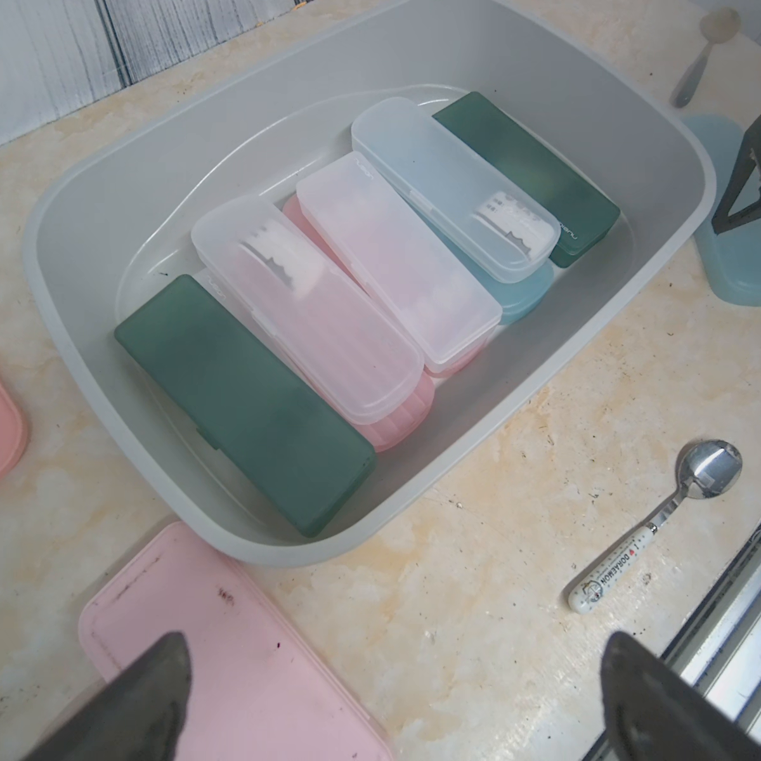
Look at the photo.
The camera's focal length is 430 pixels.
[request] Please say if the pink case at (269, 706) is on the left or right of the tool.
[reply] Left.
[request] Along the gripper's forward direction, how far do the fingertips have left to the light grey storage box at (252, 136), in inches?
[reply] 14.2 inches.
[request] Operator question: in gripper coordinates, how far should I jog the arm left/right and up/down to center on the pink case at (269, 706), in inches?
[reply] 2.6 inches to the left; 6.8 inches down.
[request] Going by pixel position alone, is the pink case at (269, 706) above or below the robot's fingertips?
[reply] Below.
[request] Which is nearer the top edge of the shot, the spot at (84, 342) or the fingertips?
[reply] The spot at (84, 342).
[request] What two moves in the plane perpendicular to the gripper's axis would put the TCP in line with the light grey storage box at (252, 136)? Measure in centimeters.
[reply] 11.0 centimeters to the left; 11.3 centimeters up.
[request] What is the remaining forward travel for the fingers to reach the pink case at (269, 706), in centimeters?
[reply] 8.3 centimeters.
